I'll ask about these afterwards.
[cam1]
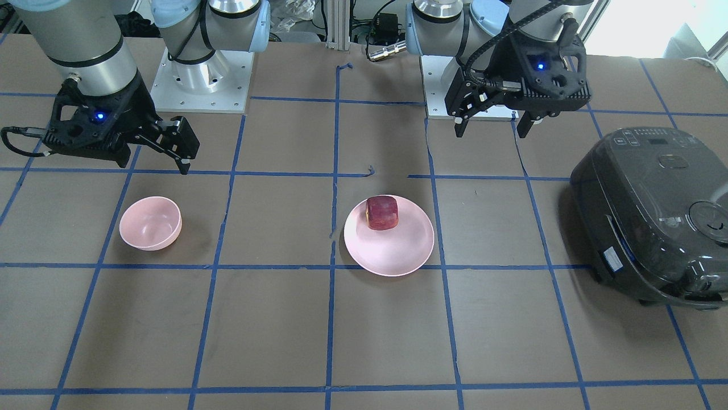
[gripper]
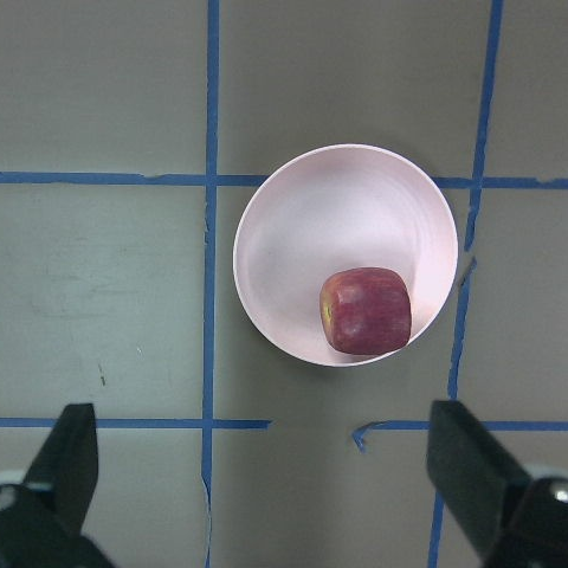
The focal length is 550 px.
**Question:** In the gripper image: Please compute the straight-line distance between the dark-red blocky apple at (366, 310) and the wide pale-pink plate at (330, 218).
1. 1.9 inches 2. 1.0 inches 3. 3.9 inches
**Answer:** 3. 3.9 inches

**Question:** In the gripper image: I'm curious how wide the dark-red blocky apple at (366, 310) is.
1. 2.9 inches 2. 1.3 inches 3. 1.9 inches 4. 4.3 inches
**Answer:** 1. 2.9 inches

